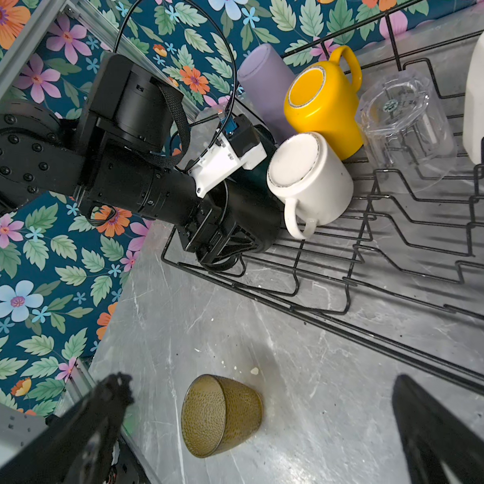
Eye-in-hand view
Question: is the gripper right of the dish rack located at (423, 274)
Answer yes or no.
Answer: No

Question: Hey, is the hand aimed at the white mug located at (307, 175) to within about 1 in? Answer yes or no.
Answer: No

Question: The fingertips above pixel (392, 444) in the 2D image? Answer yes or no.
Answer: Yes

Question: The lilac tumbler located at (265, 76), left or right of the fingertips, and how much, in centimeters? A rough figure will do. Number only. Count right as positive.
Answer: 2

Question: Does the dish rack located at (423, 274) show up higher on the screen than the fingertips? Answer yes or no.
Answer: Yes

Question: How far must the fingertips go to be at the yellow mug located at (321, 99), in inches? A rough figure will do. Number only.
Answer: 12

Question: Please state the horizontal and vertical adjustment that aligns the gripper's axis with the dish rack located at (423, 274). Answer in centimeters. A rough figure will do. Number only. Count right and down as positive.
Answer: 17, 7

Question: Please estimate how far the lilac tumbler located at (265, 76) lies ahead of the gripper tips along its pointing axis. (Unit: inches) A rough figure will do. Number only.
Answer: 14

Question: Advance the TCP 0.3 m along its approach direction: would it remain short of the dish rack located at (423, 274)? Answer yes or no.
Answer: No

